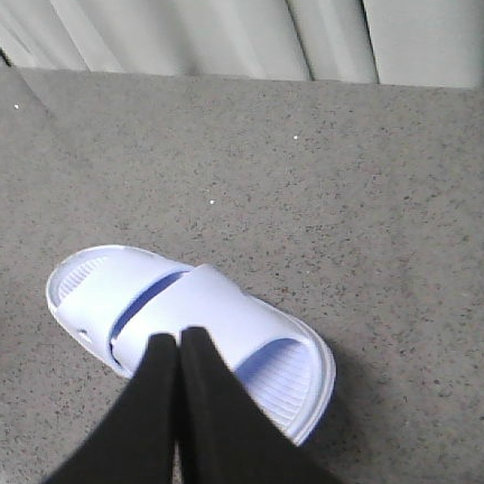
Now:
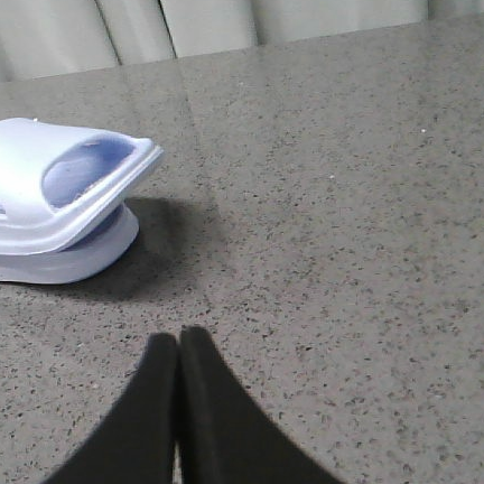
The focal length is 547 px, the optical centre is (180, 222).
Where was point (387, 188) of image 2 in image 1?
out of view
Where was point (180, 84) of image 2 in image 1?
[377, 138]
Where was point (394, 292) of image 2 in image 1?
out of view
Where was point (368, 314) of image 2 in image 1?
out of view
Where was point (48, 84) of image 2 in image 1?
[231, 92]
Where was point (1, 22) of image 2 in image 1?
[187, 20]
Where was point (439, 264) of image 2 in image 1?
out of view
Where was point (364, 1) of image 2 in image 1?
out of view
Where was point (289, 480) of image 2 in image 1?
on the gripper
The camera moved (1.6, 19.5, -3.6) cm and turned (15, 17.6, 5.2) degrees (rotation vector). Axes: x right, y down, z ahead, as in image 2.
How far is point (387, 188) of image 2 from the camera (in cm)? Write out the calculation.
Same point in image 1: out of view, so can't triangulate
Depth by eye ≈ 34.2 cm
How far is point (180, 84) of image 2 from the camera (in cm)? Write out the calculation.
Same point in image 1: (377, 138)
Lens distortion: small
Corrected for the turn = (377, 138) rotated by (-15, -17.6, -5.2) degrees = (198, 275)
Parallax in y = 275 − 84 = 191 px
Pixels from centre = 275 − 222 = 53 px
Depth = (focal length × move down − pixels from centre × move ahead) / parallax = (547 × 19.5 − 53 × (-3.6)) / 191 = (10666.5 − (-190.8)) / 191 = 10857.3 / 191 = 56.8 cm
